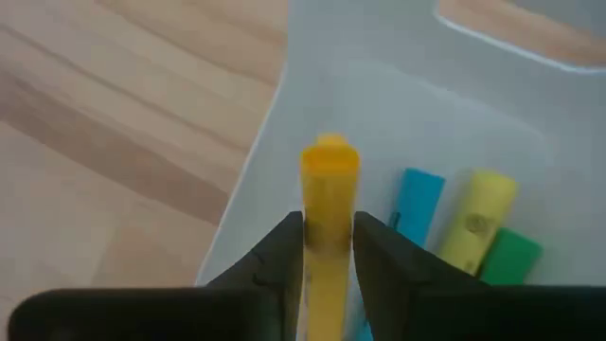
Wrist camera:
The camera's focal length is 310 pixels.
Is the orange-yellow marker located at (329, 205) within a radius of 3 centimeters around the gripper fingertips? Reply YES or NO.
YES
